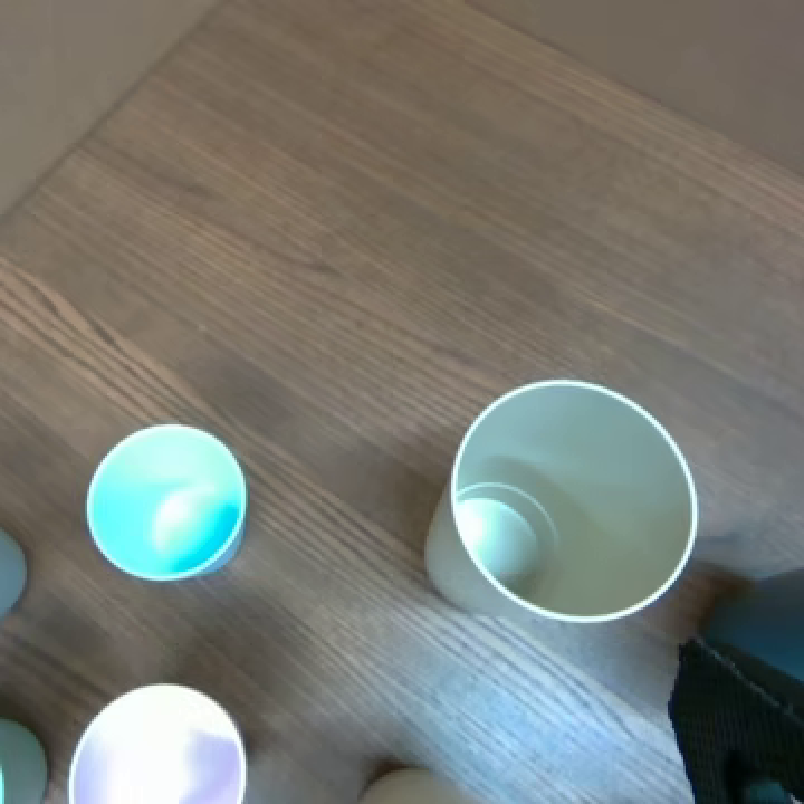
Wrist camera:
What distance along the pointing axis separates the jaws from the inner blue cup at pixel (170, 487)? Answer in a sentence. The remaining forward travel before the fingers are even with the inner blue cup at pixel (170, 487) is 11.2in.
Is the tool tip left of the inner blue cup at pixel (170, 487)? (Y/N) N
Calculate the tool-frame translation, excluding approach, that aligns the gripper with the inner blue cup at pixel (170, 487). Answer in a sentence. To line the gripper up with the inner blue cup at pixel (170, 487) in its own frame, it should move 3.5in to the left and 6.1in down.
